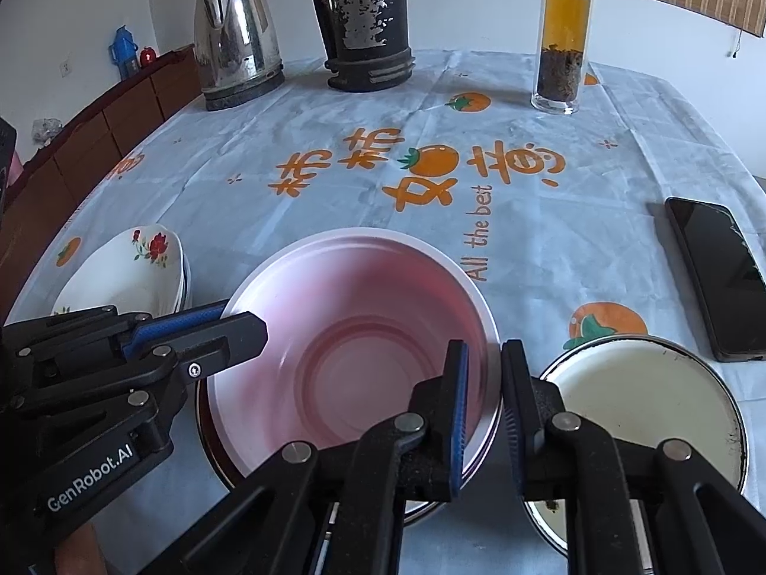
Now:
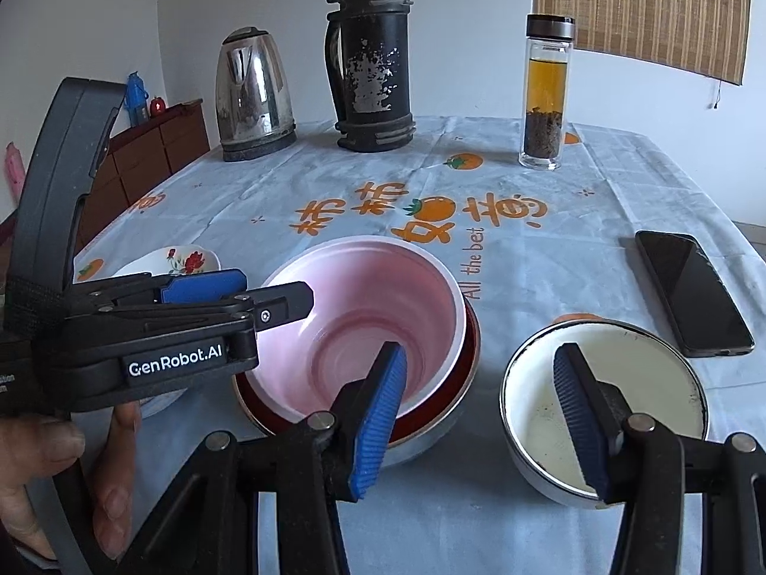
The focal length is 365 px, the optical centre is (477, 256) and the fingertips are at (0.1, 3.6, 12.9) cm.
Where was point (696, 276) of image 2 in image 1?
[731, 258]
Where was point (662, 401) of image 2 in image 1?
[696, 433]
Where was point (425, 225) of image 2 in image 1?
[423, 182]
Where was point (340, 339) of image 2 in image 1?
[332, 354]
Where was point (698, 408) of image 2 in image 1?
[737, 450]
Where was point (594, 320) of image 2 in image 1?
[628, 332]
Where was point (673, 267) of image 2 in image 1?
[707, 246]
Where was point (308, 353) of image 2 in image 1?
[295, 373]
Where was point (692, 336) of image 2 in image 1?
[726, 337]
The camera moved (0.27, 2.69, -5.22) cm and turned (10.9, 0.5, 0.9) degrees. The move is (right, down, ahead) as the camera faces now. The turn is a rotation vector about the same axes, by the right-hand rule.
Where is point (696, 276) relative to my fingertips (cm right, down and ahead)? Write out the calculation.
In image 1: (731, 258)
Lens distortion: too large to triangulate
Estimated depth ~ 29.7 cm
Right of the camera ~ 20.6 cm
Down from the camera ~ 1.9 cm
From the fingertips = (right, down, depth) - fingertips = (20.6, 1.9, 29.7) - (0.1, 3.6, 12.9) = (20.5, -1.7, 16.8) cm
Between the fingers? no
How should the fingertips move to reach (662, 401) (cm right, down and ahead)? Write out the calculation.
In image 1: (696, 433)
Lens distortion: too large to triangulate
Estimated depth ~ 17.0 cm
Right of the camera ~ 10.1 cm
Down from the camera ~ 8.0 cm
From the fingertips = (right, down, depth) - fingertips = (10.1, 8.0, 17.0) - (0.1, 3.6, 12.9) = (10.0, 4.4, 4.1) cm
Between the fingers? no
